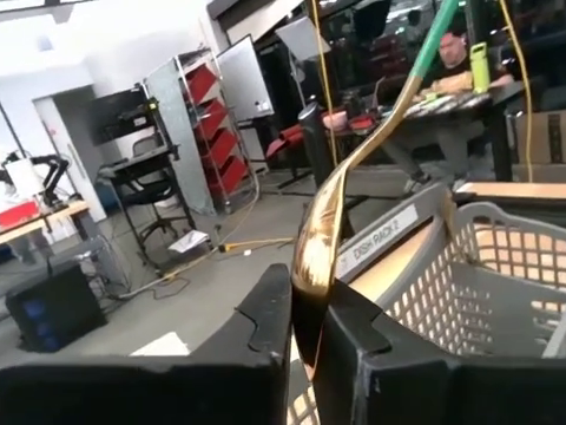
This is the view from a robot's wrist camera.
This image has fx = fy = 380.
nearer the camera? the spot at (x=349, y=70) or the spot at (x=113, y=171)

the spot at (x=113, y=171)

does the spot at (x=184, y=40) sit closer to the lens than the spot at (x=489, y=99) does

no

How far away does the spot at (x=196, y=133) sit from the point where this was shot, in m?

approx. 4.35 m

Compare the depth of the spot at (x=221, y=48) and the spot at (x=44, y=194); which is closer to the camera?

the spot at (x=44, y=194)

Please compute the straight-line distance between the spot at (x=489, y=99) and the spot at (x=221, y=48). Answer in m.

approx. 3.55 m

